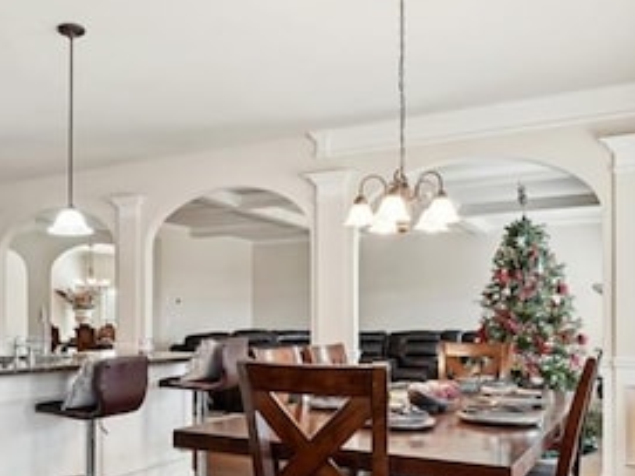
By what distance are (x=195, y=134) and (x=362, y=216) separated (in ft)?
8.12

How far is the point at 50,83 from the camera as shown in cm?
451

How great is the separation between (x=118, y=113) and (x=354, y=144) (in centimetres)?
179

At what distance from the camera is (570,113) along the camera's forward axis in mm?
5137

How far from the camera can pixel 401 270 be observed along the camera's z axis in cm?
1154

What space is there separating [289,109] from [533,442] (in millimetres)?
3399

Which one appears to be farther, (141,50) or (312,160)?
(312,160)

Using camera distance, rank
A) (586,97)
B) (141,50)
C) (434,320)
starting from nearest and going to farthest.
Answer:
(141,50), (586,97), (434,320)

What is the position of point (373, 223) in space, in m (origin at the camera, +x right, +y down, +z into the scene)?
(0.26, -0.05, 3.61)

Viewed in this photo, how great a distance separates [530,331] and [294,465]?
4390 millimetres

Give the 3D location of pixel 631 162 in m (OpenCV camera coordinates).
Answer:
(1.94, -0.44, 4.95)

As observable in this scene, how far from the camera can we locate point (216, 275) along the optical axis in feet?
38.9

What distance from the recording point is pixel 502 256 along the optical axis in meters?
6.31

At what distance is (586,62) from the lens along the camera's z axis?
14.8ft

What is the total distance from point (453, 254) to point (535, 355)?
5.40 metres

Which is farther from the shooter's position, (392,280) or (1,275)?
(392,280)

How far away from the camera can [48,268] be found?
1097 centimetres

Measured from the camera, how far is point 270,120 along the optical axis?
5.47 metres

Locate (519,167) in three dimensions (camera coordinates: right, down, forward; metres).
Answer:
(1.82, -0.61, 7.12)

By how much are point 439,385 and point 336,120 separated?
2.54m

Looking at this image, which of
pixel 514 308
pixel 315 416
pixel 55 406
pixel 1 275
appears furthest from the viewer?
pixel 1 275

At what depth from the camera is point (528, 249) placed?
20.5 ft

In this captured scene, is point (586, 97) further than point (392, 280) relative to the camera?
No
